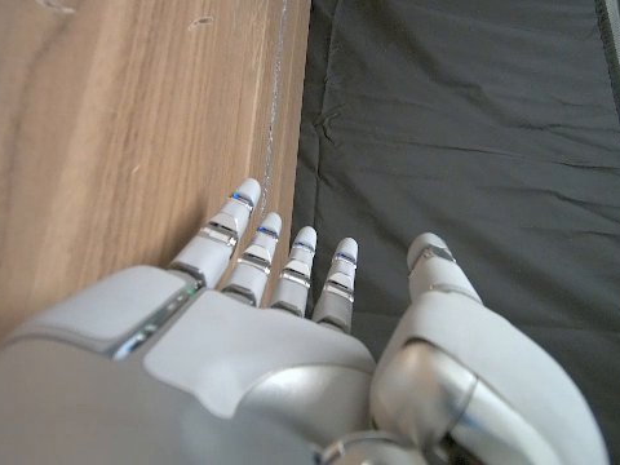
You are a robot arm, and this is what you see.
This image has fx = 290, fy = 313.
Prompt: For the curtain at column 472, row 142 and the surface at column 4, row 116, which is farther from the camera?
Response: the curtain at column 472, row 142

Prompt: Tell me which of the surface at column 537, row 253 and the surface at column 115, row 181 sits nearer to the lens.
Response: the surface at column 115, row 181

Prompt: Estimate how far from the lens the surface at column 78, row 268 is. Use mm.
Response: 97 mm

Prompt: Measure the straight-line distance from the curtain at column 472, row 142 to the surface at column 4, row 116. Use mm.
Response: 792 mm

Prompt: Of the surface at column 199, row 146 and the surface at column 56, row 156, which is a longer way from the camera?
Response: the surface at column 199, row 146

Prompt: distance the surface at column 115, row 181 and the surface at column 537, row 253
Use mm.
Response: 784 mm

Prompt: What's the depth of the surface at column 94, row 113 in this frame, in mm?
Response: 103 mm

Prompt: Not the pixel distance, the real one: how far is the surface at column 94, row 113 from the surface at column 78, row 268, in mm?
Response: 51 mm

